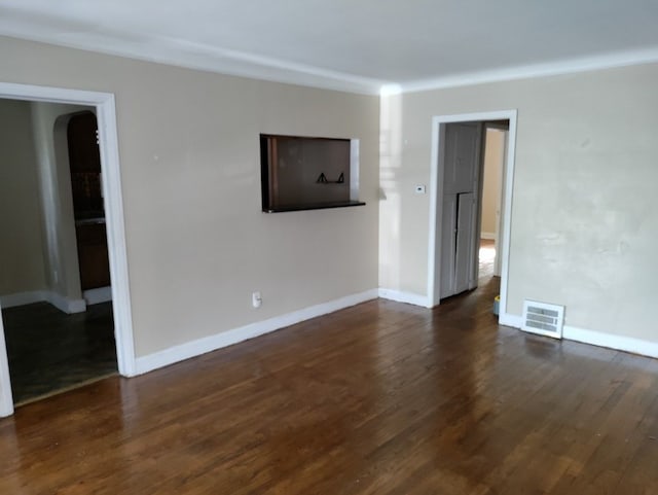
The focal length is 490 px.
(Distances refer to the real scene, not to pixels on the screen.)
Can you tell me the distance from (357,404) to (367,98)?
11.1ft

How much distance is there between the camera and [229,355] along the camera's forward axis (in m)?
4.07

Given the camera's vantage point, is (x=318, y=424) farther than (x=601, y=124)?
No

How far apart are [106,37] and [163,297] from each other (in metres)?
1.87

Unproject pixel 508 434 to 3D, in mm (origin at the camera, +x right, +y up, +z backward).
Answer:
(1051, -1096, -2846)

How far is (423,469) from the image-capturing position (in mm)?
2516

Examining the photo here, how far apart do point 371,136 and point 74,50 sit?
3086 millimetres

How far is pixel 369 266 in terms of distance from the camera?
564 centimetres

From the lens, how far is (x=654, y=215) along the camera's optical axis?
3.86m

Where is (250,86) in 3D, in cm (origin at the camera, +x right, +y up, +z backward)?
(-67, 137, -415)

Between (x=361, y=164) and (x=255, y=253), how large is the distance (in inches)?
66.3

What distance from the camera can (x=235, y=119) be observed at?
4082 millimetres

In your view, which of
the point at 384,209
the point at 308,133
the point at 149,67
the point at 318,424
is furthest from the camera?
the point at 384,209

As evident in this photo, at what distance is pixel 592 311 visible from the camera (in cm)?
426

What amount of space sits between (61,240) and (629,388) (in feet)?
17.7

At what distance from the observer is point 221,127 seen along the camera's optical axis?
3.99m

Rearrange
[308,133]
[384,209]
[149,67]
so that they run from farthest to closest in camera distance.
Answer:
[384,209], [308,133], [149,67]

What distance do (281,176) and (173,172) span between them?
120 centimetres

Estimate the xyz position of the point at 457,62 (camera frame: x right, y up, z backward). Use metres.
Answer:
(1.06, 1.53, -4.01)

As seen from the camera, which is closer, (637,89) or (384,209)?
(637,89)

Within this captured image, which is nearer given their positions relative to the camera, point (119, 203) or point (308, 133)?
point (119, 203)

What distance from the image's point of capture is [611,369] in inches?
148

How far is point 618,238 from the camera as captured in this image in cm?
404
